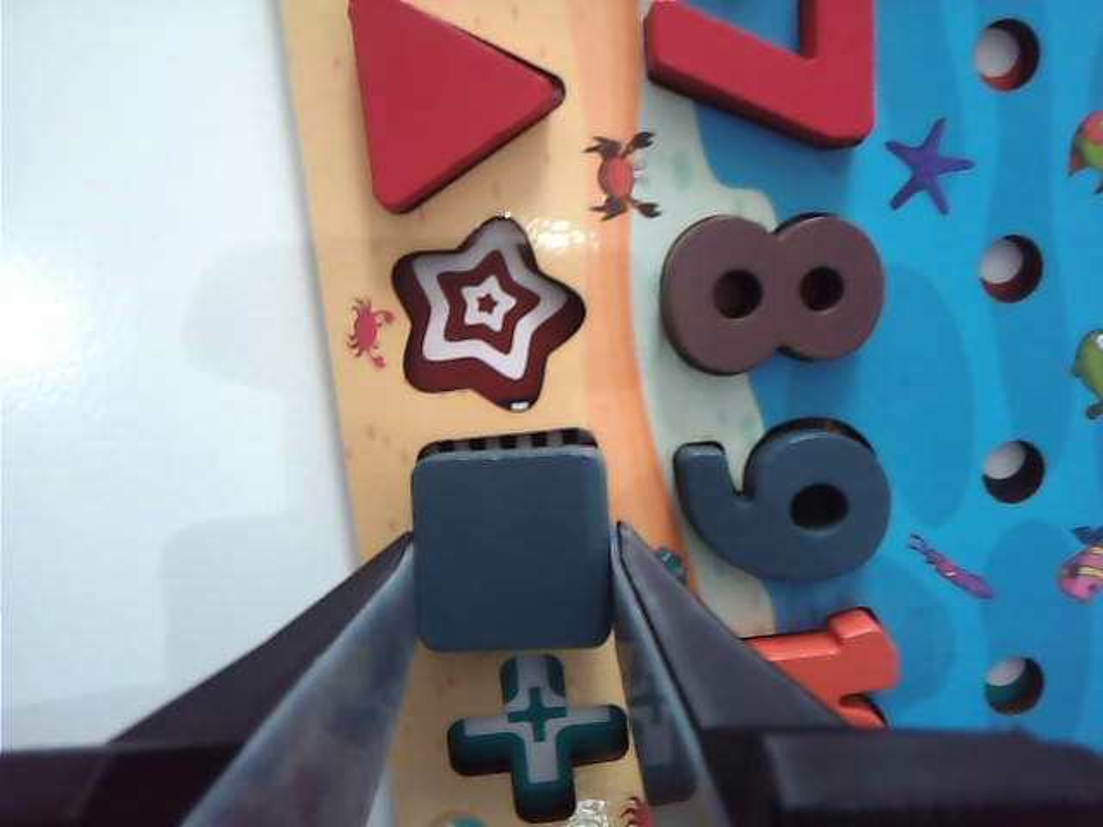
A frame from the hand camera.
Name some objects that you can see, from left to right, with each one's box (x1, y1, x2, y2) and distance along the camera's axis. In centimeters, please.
1. red triangle block: [350, 0, 564, 212], 12.4 cm
2. red number seven: [645, 0, 874, 146], 12.8 cm
3. brown number eight: [662, 214, 884, 374], 13.6 cm

